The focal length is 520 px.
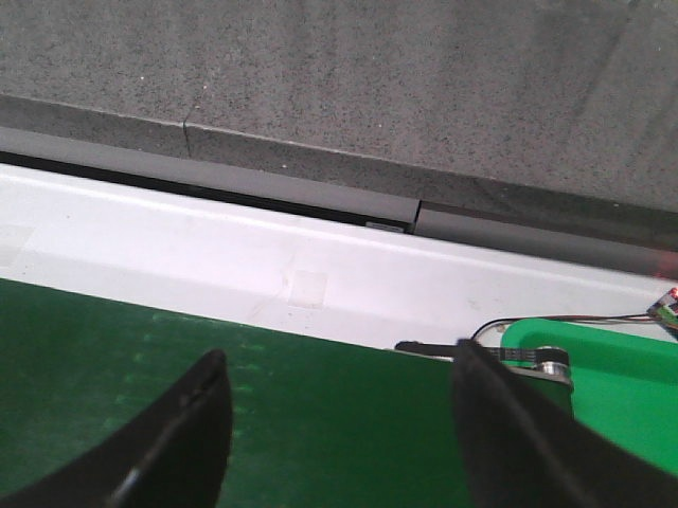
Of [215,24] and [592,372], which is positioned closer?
[592,372]

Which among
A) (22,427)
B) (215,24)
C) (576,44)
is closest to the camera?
(22,427)

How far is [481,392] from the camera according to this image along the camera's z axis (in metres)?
0.093

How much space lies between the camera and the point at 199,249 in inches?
19.55

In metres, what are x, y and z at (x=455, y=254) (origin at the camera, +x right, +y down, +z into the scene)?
(0.119, 0.013, 0.518)

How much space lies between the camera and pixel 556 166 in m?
0.471

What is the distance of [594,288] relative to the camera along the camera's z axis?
0.501 m

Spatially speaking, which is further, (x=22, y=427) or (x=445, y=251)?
(x=445, y=251)

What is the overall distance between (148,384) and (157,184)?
0.868 feet

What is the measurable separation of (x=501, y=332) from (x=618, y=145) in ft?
0.707

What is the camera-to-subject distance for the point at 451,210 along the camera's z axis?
50.9 cm

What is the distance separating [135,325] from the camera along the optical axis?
357mm

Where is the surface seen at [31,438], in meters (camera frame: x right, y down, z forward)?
(-0.177, 0.114, 0.305)

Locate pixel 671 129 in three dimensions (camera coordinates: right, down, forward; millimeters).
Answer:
(335, -112, 526)

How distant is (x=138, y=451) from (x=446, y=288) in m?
0.434

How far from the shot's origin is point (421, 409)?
1.102ft

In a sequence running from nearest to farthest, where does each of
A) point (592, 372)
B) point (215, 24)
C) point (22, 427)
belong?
1. point (22, 427)
2. point (592, 372)
3. point (215, 24)

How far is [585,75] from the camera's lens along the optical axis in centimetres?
58.5

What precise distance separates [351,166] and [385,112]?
0.252ft

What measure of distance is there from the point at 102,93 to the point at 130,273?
0.170 meters

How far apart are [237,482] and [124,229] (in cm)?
29.5

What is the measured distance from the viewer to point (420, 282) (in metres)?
0.490

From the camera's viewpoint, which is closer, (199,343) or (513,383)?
(513,383)
